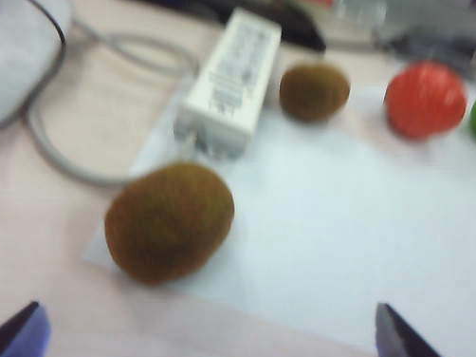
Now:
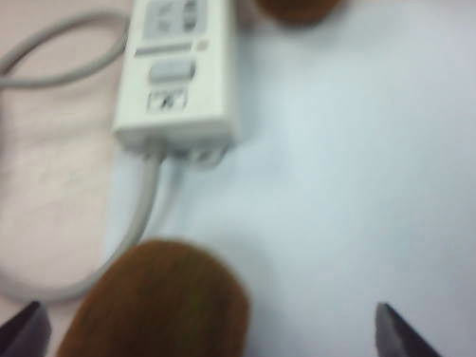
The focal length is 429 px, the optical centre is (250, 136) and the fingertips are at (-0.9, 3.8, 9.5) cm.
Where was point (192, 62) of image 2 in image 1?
[241, 100]
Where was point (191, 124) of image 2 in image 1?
[229, 128]
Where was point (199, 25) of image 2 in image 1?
[250, 84]
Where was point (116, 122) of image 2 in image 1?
[187, 101]
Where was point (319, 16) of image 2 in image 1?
[311, 121]
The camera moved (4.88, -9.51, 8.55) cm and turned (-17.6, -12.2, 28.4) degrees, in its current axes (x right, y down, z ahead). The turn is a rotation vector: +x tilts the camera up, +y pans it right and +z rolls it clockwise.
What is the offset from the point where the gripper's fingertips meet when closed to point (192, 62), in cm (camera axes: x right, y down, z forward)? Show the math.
Match in image 1: (241, 100)
Lens distortion: small
Without the rotation = (241, 100) rotated by (17.6, 12.2, -28.4) degrees = (281, -51)
Shift in y = -51 - 62 = -113 px
Pixels from centre = -51 - 136 = -187 px
Depth = (focal length × move down - pixels from centre × move ahead) / shift = (429 × (-9.51) - (-187) × 8.55) / (-113) = (-4079.79 - (-1598.85)) / (-113) = -2480.94 / (-113) = 22.0 cm
Right of the camera = (x - centre x) × depth / focal length = (192 - 250) × 22.0 / 429 = -3.0 cm
Down from the camera = (y - centre y) × depth / focal length = (62 - 136) × 22.0 / 429 = -3.8 cm
Offset = (right, down, depth) - fingertips = (-3.0, -3.8, 22.0) - (-0.9, 3.8, 9.5) = (-2.1, -7.6, 12.5) cm
Between the fingers? no
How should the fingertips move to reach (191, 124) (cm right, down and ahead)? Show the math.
Match in image 1: (229, 128)
Lens distortion: small
Without the rotation = (229, 128) rotated by (17.6, 12.2, -28.4) degrees = (284, -16)
Shift in y = -16 - 124 = -140 px
Pixels from centre = -16 - 136 = -152 px
Depth = (focal length × move down - pixels from centre × move ahead) / shift = (429 × (-9.51) - (-152) × 8.55) / (-140) = (-4079.79 - (-1299.6)) / (-140) = -2780.19 / (-140) = 19.9 cm
Right of the camera = (x - centre x) × depth / focal length = (191 - 250) × 19.9 / 429 = -2.7 cm
Down from the camera = (y - centre y) × depth / focal length = (124 - 136) × 19.9 / 429 = -0.6 cm
Offset = (right, down, depth) - fingertips = (-2.7, -0.6, 19.9) - (-0.9, 3.8, 9.5) = (-1.8, -4.4, 10.4) cm
Between the fingers? no
